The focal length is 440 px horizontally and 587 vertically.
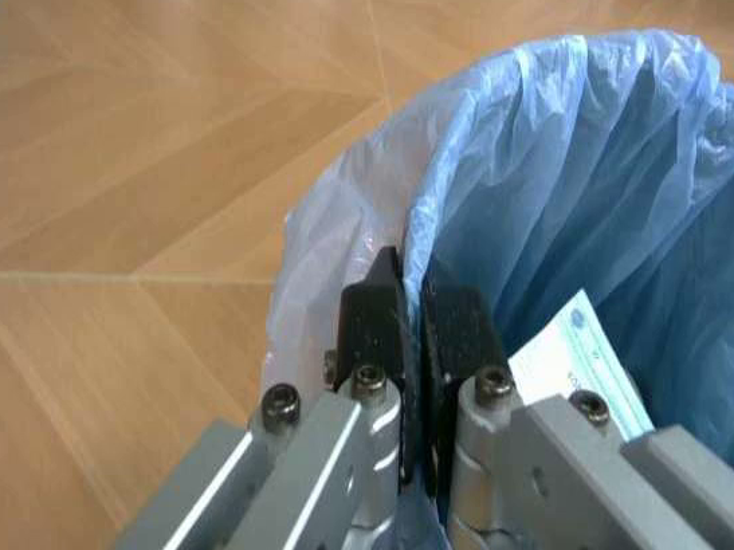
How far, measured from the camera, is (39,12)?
0.87m

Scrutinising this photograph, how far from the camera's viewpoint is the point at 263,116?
2.663 ft

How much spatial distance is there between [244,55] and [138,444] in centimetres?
65.2

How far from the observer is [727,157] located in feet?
0.60

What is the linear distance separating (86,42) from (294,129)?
0.44m

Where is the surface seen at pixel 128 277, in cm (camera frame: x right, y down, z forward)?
(-31.9, 0.2, 58.0)

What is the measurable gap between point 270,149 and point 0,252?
0.39 m

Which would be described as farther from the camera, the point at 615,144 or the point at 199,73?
the point at 199,73

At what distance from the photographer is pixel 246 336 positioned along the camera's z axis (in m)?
0.56

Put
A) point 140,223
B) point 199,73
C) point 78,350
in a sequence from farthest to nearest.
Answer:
point 199,73
point 140,223
point 78,350

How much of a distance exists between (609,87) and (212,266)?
539 millimetres

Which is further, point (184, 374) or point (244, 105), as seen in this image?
point (244, 105)

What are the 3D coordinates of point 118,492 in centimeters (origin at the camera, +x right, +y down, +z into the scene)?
(-25.6, 16.8, 44.7)

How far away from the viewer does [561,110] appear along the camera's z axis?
172mm

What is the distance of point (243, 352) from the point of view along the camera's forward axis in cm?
55.1

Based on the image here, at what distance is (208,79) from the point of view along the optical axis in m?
0.84

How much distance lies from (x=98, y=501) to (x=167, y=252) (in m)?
0.26

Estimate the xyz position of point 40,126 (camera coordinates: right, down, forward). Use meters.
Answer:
(-0.530, -0.181, 0.703)

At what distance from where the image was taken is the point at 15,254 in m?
0.57

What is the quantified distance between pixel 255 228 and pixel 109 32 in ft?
1.70

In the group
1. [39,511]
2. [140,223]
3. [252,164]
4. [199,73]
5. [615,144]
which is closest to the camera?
[615,144]

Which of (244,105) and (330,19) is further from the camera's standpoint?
(330,19)

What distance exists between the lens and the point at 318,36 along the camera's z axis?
1.00m
